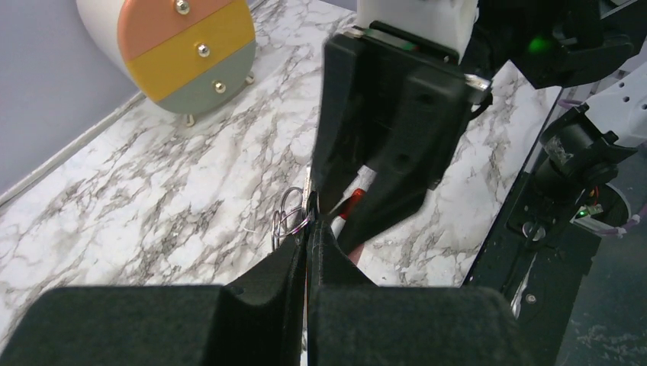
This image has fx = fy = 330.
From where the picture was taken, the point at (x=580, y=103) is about 58 centimetres away.
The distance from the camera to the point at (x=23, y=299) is 49 centimetres.
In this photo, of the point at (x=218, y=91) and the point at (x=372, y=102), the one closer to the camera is the point at (x=372, y=102).
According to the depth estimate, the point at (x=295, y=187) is 55 centimetres from the camera.
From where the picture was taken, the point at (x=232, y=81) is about 63 centimetres away.
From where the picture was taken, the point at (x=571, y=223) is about 47 centimetres away.
